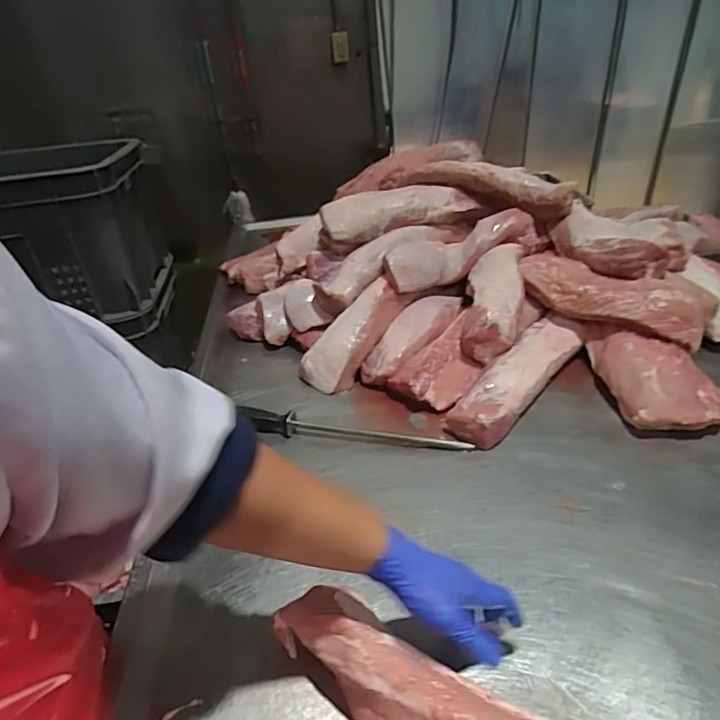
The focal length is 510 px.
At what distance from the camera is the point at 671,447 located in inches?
30.67

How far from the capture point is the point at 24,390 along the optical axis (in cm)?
23.5

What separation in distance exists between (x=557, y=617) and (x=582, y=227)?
80.6 centimetres

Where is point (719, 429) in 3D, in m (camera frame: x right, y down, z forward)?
(0.552, 0.107, 0.783)

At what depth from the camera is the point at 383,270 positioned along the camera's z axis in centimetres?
105.4

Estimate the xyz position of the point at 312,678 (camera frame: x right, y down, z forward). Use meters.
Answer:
(-0.048, 0.319, 0.510)

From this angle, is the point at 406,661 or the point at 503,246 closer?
the point at 406,661

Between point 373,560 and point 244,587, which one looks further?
point 244,587

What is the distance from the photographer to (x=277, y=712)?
0.481m

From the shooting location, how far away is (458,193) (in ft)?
3.764

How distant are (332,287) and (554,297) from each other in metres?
0.443

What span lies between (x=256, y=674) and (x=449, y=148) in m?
1.176

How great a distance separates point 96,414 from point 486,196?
104.3cm

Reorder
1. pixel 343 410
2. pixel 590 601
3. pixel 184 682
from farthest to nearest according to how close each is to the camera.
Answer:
pixel 343 410 > pixel 590 601 > pixel 184 682

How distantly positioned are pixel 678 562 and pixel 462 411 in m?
0.339

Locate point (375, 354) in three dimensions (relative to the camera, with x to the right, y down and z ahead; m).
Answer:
(0.029, -0.010, 0.970)

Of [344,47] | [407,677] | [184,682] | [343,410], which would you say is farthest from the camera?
[344,47]

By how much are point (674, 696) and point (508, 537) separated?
0.217 meters

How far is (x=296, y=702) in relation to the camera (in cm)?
48.8

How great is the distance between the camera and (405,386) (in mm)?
892

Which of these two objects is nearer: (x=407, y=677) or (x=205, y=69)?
(x=407, y=677)

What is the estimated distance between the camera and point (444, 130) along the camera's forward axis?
2674 mm

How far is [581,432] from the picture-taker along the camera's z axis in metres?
0.824
